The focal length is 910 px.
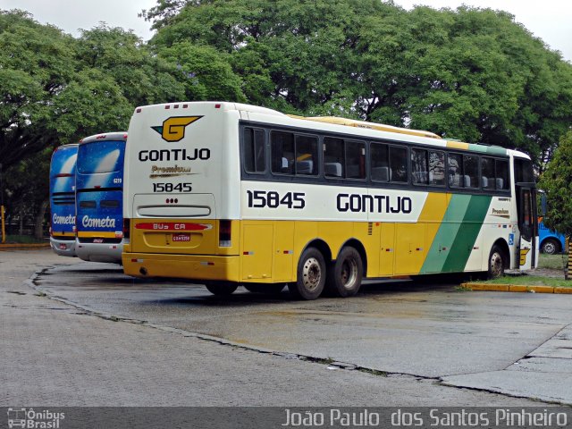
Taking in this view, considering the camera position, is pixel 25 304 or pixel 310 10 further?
pixel 310 10

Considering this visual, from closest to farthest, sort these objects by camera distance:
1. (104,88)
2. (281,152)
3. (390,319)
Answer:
(390,319), (281,152), (104,88)

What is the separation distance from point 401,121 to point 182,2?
58.6 feet

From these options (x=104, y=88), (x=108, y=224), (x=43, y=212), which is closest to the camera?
(x=108, y=224)

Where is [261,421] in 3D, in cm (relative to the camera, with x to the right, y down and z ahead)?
(-17, 145, 638)

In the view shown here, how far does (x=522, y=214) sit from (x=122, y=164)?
400 inches

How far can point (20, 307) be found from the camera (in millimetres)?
14102

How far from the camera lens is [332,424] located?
6285 millimetres

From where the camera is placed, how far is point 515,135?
46125 millimetres

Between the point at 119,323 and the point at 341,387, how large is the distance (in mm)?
5256

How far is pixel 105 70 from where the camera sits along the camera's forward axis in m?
38.0

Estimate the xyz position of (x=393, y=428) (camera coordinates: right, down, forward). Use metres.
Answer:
(0.73, 1.46, 6.18)

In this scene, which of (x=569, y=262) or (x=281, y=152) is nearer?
(x=281, y=152)

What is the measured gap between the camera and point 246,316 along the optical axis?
13414mm

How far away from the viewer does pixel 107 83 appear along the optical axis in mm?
36344

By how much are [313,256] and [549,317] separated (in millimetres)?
4556

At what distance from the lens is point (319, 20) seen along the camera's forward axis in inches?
1831

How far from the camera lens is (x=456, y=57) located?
145ft

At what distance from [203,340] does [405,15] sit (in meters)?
39.4

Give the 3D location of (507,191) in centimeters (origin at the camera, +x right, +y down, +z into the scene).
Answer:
(554, -57, 2270)

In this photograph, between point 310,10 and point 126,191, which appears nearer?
point 126,191

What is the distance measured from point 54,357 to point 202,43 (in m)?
37.7

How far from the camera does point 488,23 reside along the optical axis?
159 feet
